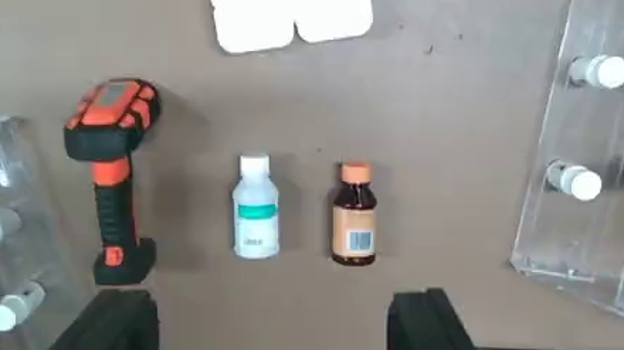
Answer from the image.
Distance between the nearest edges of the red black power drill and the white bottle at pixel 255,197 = 75mm
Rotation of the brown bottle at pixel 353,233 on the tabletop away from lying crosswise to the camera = 88°
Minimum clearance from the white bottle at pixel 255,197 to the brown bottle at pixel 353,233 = 53mm
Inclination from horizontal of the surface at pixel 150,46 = 0°
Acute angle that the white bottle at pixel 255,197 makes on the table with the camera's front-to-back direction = 4°
